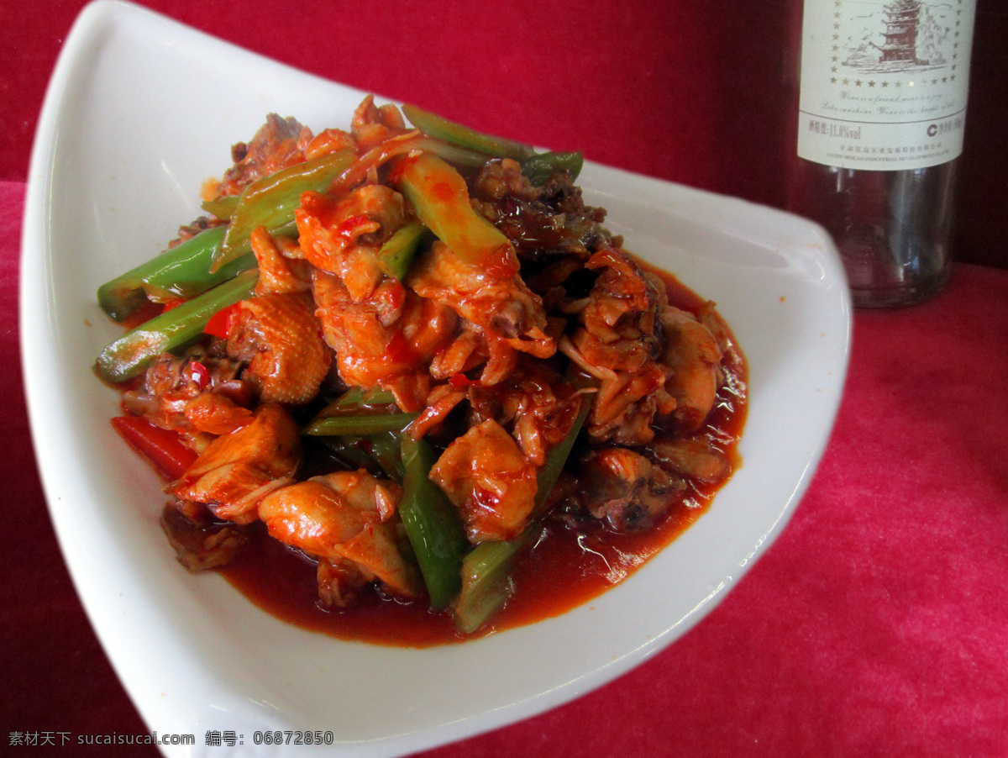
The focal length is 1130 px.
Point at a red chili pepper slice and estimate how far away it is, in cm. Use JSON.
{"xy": [155, 444], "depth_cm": 37.2}
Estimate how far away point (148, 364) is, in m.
0.390
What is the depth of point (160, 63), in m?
0.480
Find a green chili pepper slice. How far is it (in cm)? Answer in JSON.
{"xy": [503, 554], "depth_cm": 34.2}
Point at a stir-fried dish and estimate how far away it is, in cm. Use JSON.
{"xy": [413, 368], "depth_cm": 35.1}
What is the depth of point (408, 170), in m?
0.354
